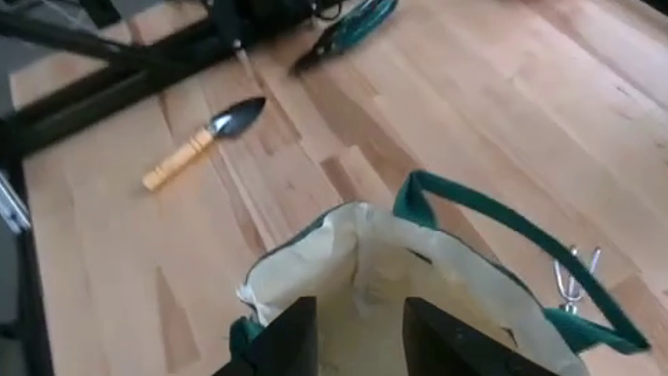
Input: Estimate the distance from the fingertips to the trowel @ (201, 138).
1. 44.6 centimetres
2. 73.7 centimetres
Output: 1.
